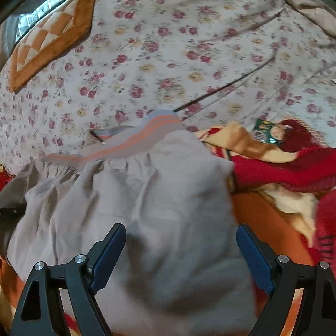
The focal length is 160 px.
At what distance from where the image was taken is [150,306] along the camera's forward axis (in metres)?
0.083

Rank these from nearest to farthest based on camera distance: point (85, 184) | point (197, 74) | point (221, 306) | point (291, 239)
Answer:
point (221, 306) < point (291, 239) < point (85, 184) < point (197, 74)

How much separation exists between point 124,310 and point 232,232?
4.39 inches

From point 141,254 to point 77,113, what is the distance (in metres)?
0.349

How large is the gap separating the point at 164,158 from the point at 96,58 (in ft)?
1.042

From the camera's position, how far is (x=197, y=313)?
0.251 feet

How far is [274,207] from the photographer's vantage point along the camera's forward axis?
157mm

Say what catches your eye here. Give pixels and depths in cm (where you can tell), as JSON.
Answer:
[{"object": "grey garment", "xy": [136, 207]}, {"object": "floral quilt", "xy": [177, 57], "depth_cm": 27.2}]

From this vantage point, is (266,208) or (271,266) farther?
(266,208)

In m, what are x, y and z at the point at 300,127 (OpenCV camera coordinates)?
(0.224, -0.077, 0.196)

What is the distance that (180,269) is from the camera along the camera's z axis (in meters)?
0.098

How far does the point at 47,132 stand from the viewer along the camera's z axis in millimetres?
347

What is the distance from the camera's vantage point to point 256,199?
172mm

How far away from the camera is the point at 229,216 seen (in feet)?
0.427

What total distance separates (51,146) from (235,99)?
0.464 metres

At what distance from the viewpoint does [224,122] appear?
0.967 feet

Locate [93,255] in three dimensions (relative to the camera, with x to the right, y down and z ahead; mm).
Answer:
(-42, 47, 71)

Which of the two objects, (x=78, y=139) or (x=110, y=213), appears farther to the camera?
(x=78, y=139)
